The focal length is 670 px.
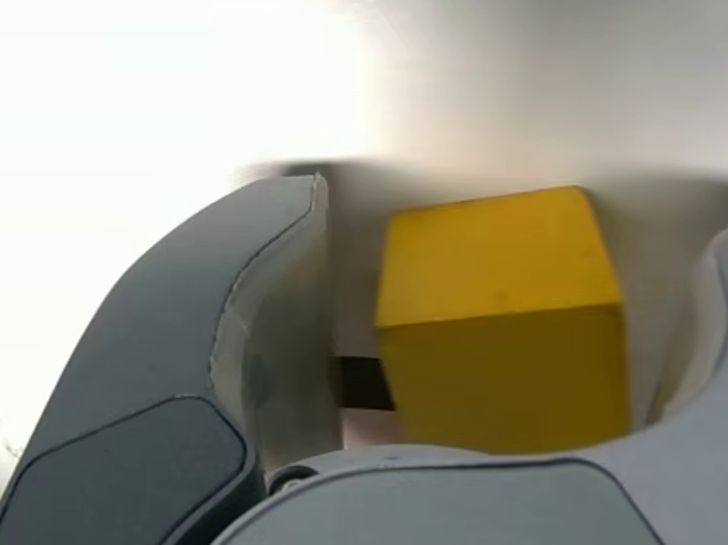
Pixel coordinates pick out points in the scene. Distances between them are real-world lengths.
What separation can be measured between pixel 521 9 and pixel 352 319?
0.081m

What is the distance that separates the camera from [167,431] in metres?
0.071

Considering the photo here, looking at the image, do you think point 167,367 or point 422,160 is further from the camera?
point 422,160

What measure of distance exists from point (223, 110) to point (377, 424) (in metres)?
0.095

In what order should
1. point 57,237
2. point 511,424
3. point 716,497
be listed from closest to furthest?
point 716,497
point 511,424
point 57,237

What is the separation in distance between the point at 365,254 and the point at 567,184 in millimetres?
46

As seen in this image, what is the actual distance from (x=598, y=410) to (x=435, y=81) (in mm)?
67

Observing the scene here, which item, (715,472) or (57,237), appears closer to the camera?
(715,472)

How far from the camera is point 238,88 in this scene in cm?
13.4

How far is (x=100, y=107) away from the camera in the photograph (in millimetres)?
139

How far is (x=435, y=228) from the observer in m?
0.136

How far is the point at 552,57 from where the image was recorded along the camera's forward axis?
0.410ft

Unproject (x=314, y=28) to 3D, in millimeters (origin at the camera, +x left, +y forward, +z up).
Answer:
(10, 126, 47)

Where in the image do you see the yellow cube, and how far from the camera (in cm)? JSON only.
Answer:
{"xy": [502, 321], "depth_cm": 11.2}

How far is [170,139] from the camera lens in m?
0.142

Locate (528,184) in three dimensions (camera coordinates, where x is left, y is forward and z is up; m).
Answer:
(-0.034, 0.140, 0.018)

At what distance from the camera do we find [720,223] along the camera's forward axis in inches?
5.56

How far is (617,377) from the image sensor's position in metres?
0.115
